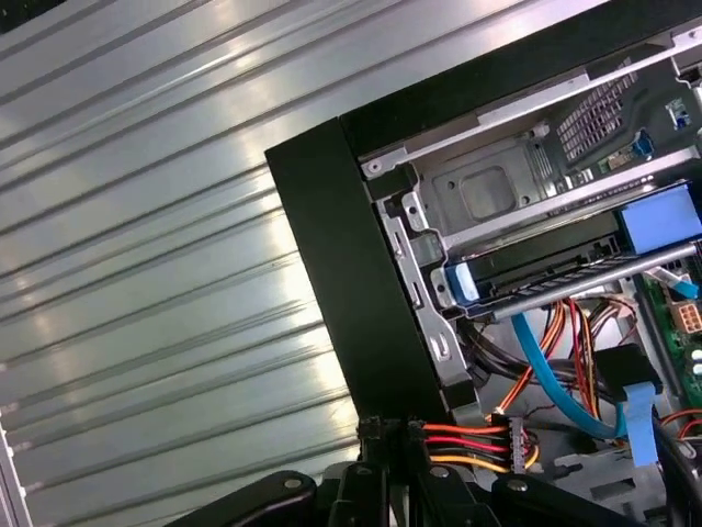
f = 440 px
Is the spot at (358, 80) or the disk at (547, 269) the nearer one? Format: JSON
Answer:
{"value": "disk at (547, 269)"}
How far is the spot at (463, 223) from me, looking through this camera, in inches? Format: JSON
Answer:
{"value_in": 13.3}
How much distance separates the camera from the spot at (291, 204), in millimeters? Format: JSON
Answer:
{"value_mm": 183}
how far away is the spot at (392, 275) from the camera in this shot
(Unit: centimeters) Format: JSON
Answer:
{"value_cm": 17.7}
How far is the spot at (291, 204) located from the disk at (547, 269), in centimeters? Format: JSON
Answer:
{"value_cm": 11.3}
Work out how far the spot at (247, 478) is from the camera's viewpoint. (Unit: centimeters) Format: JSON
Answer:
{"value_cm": 37.0}
